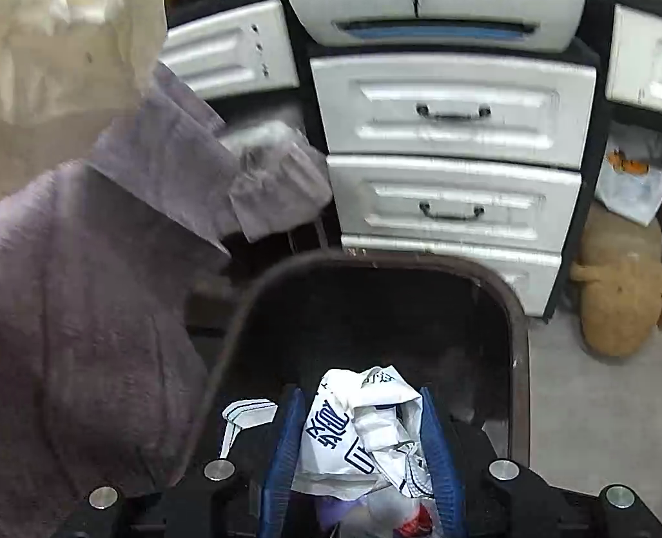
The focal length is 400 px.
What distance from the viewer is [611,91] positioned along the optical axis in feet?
1.422

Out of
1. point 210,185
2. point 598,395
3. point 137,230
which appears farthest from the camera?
point 598,395

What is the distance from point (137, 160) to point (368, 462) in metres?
0.225

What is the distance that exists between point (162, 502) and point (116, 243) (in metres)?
0.177

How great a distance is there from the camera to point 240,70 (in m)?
0.595

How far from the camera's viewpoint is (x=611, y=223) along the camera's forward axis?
67.8 centimetres

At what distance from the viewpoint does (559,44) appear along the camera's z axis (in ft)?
1.366

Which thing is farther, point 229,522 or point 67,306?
point 67,306

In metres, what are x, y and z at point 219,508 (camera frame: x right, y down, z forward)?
(-0.023, 0.046, 0.065)

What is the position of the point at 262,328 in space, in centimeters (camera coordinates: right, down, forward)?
(-5.5, 4.7, 31.5)

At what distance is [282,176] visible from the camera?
694 mm

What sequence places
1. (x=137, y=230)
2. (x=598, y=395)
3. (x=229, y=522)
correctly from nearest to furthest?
(x=229, y=522)
(x=137, y=230)
(x=598, y=395)

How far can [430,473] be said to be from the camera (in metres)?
0.089

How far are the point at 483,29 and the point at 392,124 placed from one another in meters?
0.217

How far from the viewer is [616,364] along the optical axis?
2.302ft

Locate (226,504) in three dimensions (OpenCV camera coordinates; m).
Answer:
(-0.022, 0.046, 0.068)

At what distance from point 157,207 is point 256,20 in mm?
446

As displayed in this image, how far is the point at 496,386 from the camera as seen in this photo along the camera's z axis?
0.264 metres

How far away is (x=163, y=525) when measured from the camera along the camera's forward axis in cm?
6.2

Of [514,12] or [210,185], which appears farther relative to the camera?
[514,12]

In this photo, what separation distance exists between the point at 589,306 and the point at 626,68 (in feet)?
1.592

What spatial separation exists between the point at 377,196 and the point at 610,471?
0.705 m

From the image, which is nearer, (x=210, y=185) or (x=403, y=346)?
(x=210, y=185)
